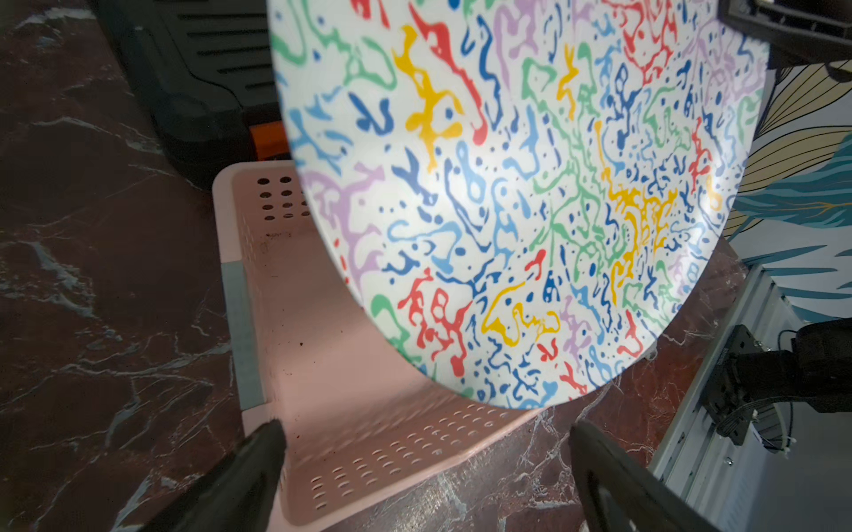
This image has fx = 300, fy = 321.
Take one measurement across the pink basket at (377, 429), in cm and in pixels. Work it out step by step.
Actual span ≈ 22.0 cm
Edges: (256, 162), (411, 485)
Apparent span = √((411 - 256)² + (485 - 162)²) = 358 px
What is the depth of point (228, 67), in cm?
22.8
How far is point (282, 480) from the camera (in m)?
0.172
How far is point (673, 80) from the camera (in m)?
0.143
